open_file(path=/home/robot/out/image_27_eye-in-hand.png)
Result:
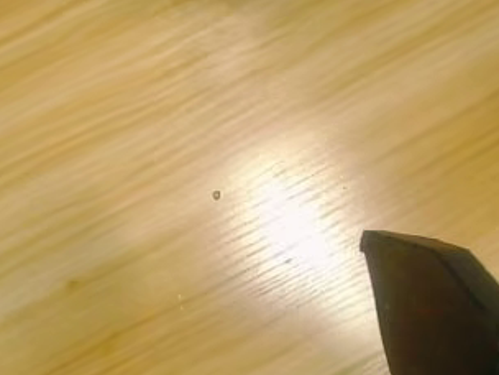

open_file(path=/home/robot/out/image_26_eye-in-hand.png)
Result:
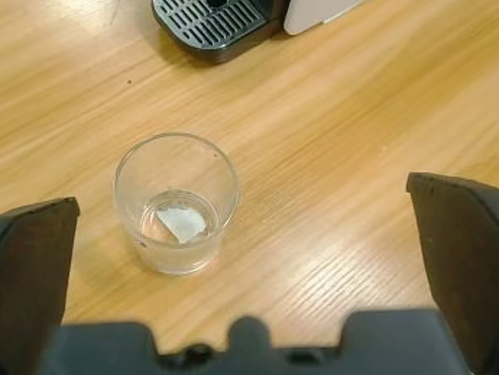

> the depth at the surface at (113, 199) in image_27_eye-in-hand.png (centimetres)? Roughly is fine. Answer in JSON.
{"answer_cm": 20}
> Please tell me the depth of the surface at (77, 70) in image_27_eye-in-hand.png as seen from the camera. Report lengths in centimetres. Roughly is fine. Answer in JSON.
{"answer_cm": 20}
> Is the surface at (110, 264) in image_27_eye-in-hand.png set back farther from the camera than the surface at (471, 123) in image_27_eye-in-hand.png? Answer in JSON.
{"answer": false}
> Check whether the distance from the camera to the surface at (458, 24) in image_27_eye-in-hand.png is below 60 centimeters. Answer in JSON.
{"answer": true}
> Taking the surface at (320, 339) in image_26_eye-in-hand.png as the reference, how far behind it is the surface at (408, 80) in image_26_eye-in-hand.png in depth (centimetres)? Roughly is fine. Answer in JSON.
{"answer_cm": 11}
